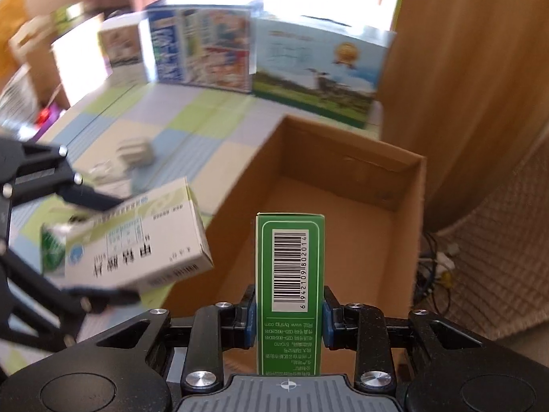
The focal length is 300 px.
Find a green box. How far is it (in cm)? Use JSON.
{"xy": [289, 241], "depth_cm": 12.1}
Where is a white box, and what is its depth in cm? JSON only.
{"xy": [150, 243], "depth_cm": 20.0}
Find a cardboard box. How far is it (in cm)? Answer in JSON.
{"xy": [367, 185], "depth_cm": 46.4}
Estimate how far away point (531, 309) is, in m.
0.44
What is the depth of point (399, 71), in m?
0.62
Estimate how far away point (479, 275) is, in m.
0.67
